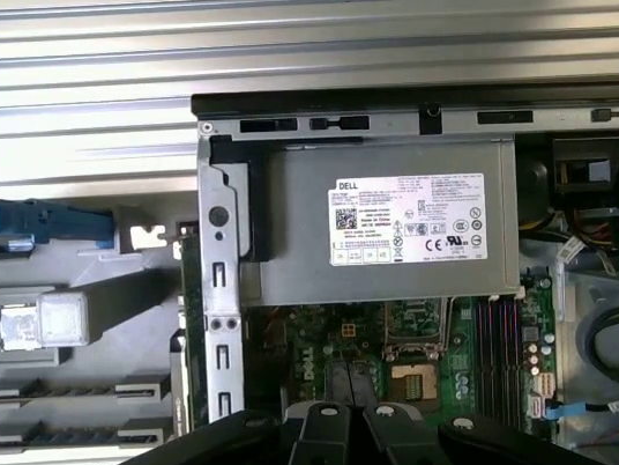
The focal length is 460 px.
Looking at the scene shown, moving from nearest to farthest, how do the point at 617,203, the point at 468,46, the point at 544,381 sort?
the point at 617,203
the point at 544,381
the point at 468,46

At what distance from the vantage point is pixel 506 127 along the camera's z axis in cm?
21.5

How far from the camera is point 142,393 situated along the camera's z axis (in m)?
0.35

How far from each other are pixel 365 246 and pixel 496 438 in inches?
5.21

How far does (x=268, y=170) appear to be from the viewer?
0.730 feet

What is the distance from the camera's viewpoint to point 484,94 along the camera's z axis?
0.21 m

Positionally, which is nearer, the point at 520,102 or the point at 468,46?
the point at 520,102

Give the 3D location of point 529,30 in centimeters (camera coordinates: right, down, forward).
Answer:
(18.5, -17.0, 38.0)

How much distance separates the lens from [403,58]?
38.0 centimetres

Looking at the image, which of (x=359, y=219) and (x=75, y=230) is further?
(x=75, y=230)

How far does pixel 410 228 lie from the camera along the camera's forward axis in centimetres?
22.5

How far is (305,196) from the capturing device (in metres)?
0.23

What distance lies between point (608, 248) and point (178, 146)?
35.1cm

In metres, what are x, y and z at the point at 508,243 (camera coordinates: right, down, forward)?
(0.099, 0.005, 0.225)

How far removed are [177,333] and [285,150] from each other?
162mm

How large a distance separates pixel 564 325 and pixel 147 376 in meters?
0.35

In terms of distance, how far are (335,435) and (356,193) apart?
0.462 feet

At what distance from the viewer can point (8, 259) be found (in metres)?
0.37

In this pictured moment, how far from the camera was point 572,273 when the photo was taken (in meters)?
0.36

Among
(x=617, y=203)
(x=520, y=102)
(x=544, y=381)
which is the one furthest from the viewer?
(x=544, y=381)

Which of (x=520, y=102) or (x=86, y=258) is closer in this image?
(x=520, y=102)

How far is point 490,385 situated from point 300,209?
0.802 ft

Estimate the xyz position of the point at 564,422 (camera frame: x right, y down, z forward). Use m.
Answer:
(0.217, 0.162, 0.381)
